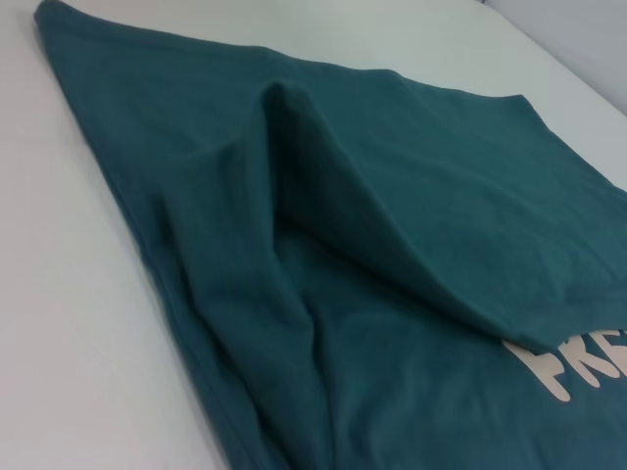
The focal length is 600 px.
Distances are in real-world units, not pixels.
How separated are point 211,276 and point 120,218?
55 millimetres

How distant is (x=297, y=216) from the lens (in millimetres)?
323

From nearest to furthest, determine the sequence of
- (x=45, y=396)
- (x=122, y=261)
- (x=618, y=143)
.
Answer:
(x=45, y=396) < (x=122, y=261) < (x=618, y=143)

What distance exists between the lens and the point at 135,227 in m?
0.283

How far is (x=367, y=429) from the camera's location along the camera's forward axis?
23.5 cm

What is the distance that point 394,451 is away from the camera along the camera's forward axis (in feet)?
0.767

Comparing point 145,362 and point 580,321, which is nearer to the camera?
point 145,362

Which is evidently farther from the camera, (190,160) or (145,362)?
(190,160)

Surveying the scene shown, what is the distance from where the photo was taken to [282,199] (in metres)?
0.319

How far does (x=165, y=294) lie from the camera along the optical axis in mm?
260

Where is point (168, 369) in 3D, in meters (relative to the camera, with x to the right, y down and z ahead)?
(-0.054, 0.051, 0.234)

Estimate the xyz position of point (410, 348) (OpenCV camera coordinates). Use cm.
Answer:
(5.1, 5.4, 29.6)

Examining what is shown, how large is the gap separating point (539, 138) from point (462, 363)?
38.3 cm

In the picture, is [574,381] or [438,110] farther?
[438,110]

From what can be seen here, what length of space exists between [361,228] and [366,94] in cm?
24.9

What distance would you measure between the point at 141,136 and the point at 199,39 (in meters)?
0.165

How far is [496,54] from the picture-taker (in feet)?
2.770

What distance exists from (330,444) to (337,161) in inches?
5.31

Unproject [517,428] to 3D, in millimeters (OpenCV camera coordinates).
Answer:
(99, 90, 285)

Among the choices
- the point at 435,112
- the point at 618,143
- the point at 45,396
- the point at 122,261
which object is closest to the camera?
the point at 45,396

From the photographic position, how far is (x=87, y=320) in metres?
0.235

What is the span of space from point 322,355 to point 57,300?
0.112 metres

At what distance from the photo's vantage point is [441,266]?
1.195 feet
